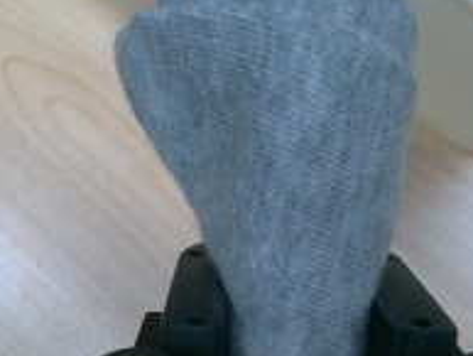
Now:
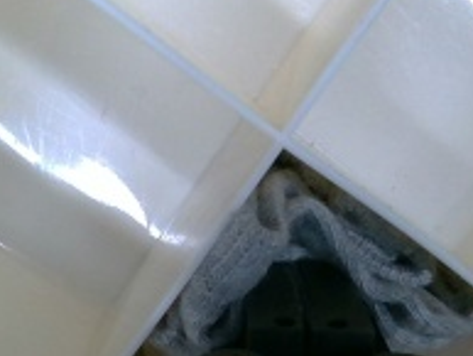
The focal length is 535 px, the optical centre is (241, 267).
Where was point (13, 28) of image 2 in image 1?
out of view
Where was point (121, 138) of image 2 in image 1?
out of view
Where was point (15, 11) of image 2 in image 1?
out of view
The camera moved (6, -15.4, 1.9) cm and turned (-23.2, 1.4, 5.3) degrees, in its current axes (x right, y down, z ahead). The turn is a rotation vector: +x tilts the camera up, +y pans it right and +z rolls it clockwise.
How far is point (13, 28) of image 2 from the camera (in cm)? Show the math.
Same point in image 1: out of view, so can't triangulate
Depth by eye ≈ 10.5 cm
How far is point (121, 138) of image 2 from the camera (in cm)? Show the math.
Same point in image 1: out of view, so can't triangulate
Depth by eye ≈ 11.4 cm
